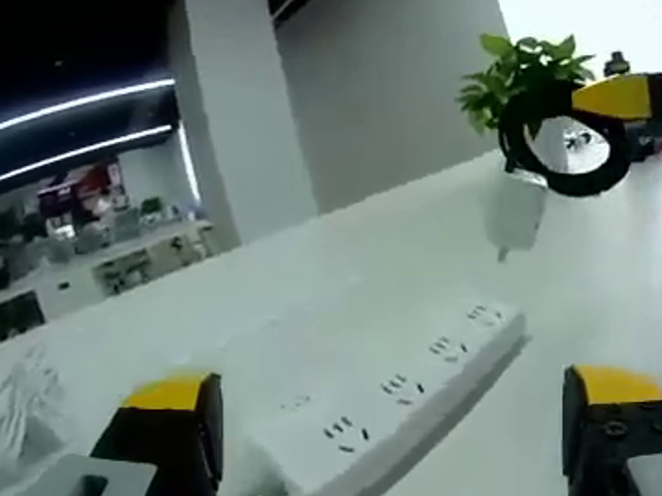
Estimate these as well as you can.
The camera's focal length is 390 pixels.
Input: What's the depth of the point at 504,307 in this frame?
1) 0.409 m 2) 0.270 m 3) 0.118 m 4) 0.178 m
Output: 2
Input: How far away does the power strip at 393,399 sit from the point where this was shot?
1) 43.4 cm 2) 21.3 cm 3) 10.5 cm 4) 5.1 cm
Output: 2
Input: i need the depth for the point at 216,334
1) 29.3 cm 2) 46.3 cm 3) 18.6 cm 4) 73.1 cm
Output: 2
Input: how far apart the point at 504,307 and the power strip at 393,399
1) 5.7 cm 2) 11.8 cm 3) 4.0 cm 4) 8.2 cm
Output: 2
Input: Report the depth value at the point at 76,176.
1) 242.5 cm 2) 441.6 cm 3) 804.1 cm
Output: 2
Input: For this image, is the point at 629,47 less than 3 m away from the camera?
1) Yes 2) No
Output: 1
